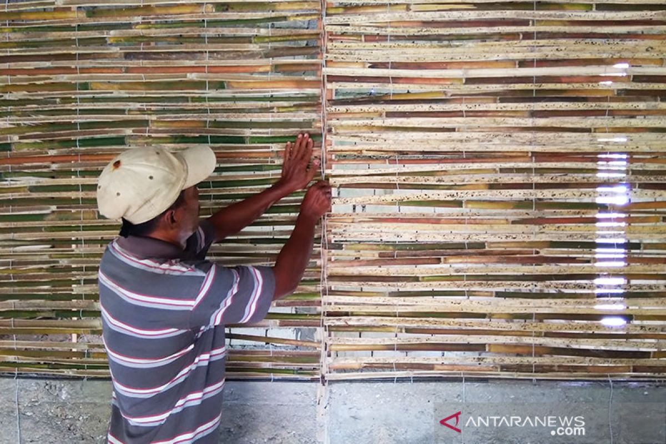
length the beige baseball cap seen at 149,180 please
Looks like 0.25 m.

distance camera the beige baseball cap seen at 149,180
Somewhere near 1.32 m.

